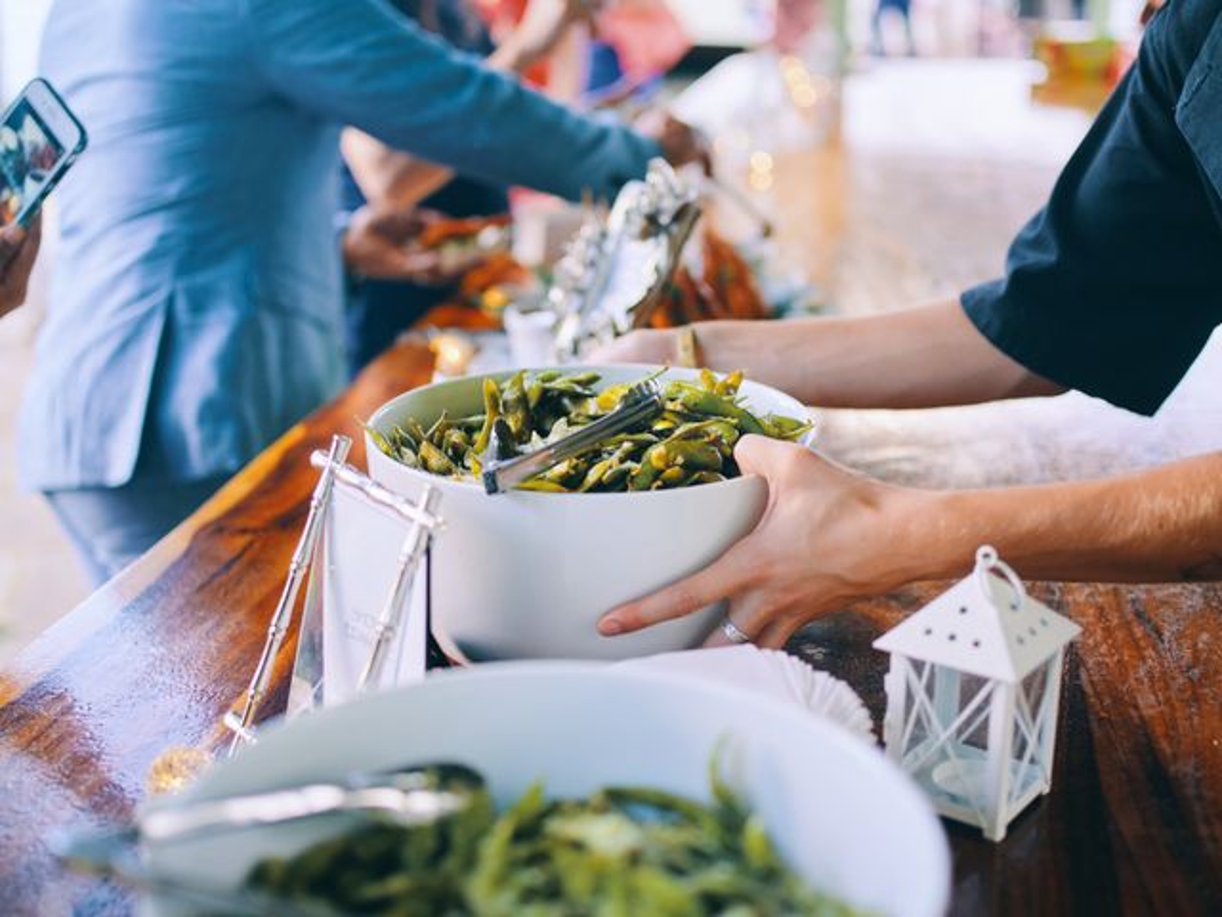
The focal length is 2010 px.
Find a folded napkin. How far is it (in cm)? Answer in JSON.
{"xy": [770, 681], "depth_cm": 117.7}
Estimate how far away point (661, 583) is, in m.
1.263
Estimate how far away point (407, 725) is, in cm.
101.0
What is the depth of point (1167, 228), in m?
1.696
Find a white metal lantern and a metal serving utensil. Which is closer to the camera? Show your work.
White metal lantern: at (978, 696), depth ≈ 113.1 cm
Metal serving utensil: at (264, 810), depth ≈ 93.8 cm
Compare the depths: 93.8 < 113.1
Answer: metal serving utensil
